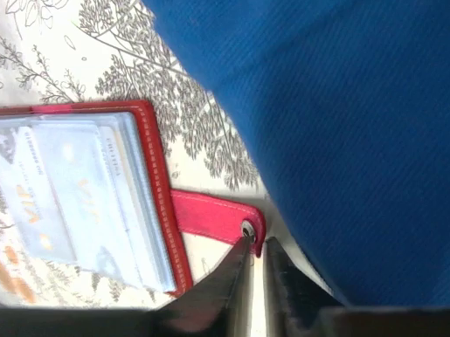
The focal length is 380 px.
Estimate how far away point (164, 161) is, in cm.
17.2
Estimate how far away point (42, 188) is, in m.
0.218
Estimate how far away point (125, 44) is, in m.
0.158
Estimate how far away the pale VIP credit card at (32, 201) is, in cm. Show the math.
Physical size ≈ 9.1 cm
Edges: (0, 120), (55, 259)
Apparent size = √((55 − 0)² + (259 − 120)²) = 149 px
Depth = focal length × physical size / apparent size = 380 × 9.1 / 149 = 23.2 cm
